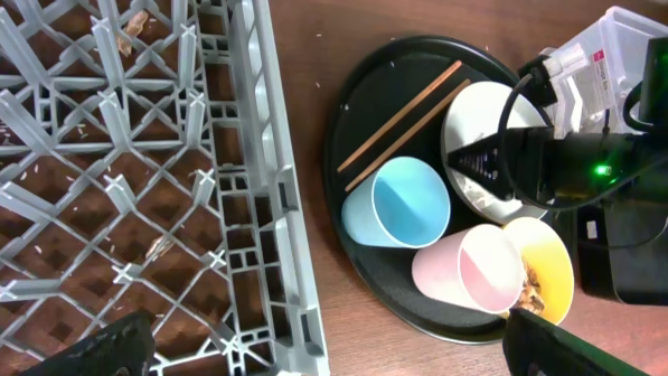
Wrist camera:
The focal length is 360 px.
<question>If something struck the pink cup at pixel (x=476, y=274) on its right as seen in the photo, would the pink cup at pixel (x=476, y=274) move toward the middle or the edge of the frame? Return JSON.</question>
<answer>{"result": "the middle"}</answer>
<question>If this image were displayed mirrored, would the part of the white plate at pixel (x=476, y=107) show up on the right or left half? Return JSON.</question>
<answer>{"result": "left"}</answer>
